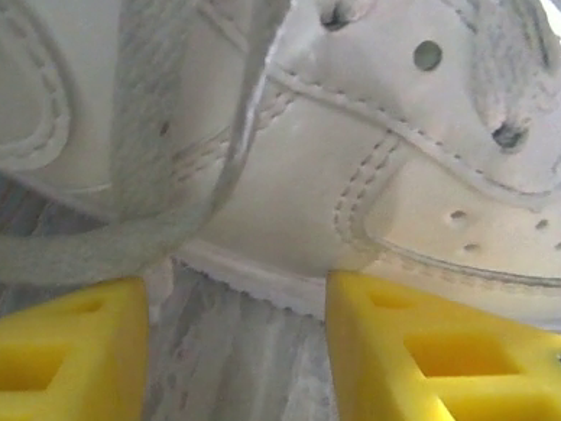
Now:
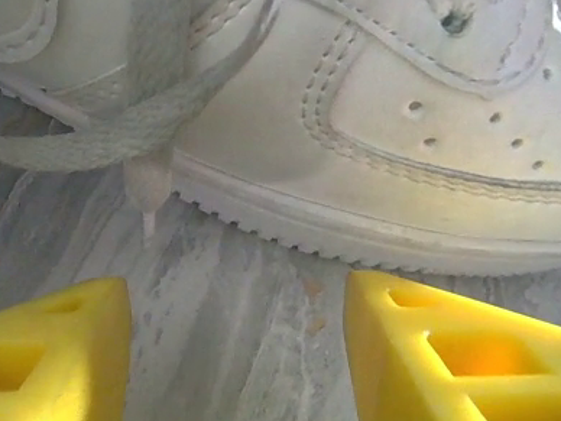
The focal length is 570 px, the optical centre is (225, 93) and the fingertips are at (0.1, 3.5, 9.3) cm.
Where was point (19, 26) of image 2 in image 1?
[25, 137]
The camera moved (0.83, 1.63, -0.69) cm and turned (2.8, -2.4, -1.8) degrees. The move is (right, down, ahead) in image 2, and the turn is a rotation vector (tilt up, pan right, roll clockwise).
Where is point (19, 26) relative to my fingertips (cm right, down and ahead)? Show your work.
Match in image 1: (25, 137)
Lens distortion: small
With the camera's turn undone = (25, 137) rotated by (-2.8, 2.4, 1.8) degrees = (49, 158)
Parallax in y = 158 - 26 = 132 px
Pixels from centre = 158 - 93 = 65 px
Depth = (focal length * move down - pixels from centre * move ahead) / parallax = (570 * 1.63 - 65 * (-0.69)) / 132 = (929.1 - (-44.85)) / 132 = 973.95 / 132 = 7.4 cm
Right of the camera = (x - centre x) * depth / focal length = (19 - 225) * 7.4 / 570 = -2.7 cm
Down from the camera = (y - centre y) * depth / focal length = (26 - 93) * 7.4 / 570 = -0.9 cm
Offset = (right, down, depth) - fingertips = (-2.7, -0.9, 7.4) - (0.1, 3.5, 9.3) = (-2.8, -4.4, -1.9) cm
Would closing now pinch that exact spot? no
